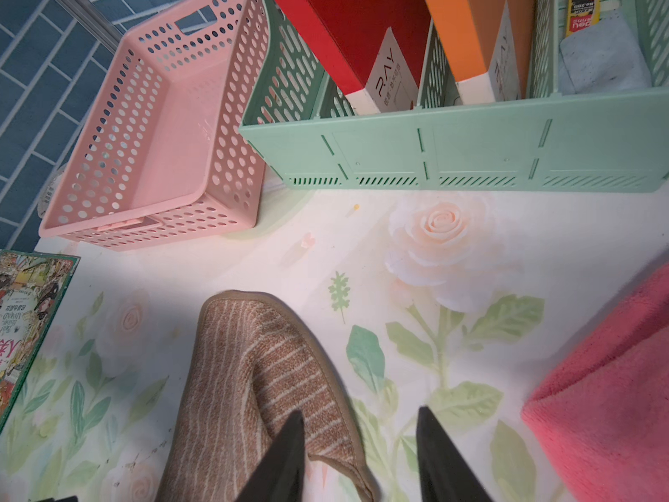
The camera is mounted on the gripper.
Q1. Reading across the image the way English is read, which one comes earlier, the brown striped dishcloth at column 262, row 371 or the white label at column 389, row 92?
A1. The brown striped dishcloth.

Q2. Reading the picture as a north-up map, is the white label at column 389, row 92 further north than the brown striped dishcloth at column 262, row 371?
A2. Yes.

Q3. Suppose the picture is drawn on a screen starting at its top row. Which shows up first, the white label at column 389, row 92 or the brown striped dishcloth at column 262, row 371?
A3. The white label.

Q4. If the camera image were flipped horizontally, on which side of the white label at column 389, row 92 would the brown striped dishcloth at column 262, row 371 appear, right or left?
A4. Right.

